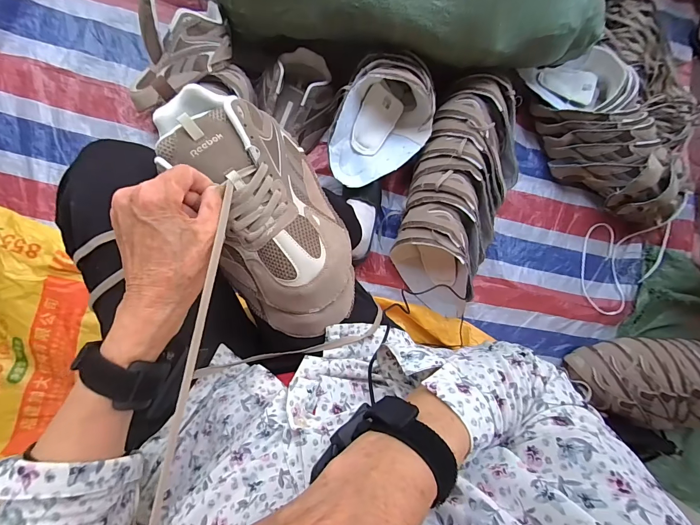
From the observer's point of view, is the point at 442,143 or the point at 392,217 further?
the point at 392,217

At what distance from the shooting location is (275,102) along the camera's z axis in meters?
0.706

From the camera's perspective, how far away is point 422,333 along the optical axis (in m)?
0.808

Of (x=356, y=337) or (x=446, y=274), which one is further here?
(x=446, y=274)

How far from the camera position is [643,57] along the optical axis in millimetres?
811

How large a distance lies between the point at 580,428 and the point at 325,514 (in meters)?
0.193

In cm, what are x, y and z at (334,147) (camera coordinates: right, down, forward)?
(-3.1, -23.9, 69.8)

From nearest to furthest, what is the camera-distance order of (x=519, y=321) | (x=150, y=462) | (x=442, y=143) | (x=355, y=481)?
(x=355, y=481) < (x=150, y=462) < (x=442, y=143) < (x=519, y=321)

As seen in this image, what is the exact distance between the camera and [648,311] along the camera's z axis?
910mm

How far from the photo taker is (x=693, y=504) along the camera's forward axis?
955 millimetres

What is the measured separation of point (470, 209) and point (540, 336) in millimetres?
442

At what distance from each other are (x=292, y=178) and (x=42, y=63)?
724 mm

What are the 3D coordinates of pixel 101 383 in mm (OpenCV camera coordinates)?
(-172, 83, 232)

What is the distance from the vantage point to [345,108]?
0.659 m

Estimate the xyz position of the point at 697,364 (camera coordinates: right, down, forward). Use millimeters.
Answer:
(811, 237, 786)

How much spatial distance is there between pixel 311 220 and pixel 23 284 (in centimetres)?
65.1

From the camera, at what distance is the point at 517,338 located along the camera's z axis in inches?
34.36

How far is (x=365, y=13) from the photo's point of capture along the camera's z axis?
0.580 m

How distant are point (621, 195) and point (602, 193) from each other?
4.0 cm

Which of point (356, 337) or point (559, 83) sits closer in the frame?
point (356, 337)

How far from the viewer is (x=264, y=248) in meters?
0.333

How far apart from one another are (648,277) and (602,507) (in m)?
0.965

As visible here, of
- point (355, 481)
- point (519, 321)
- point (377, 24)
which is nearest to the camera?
point (355, 481)
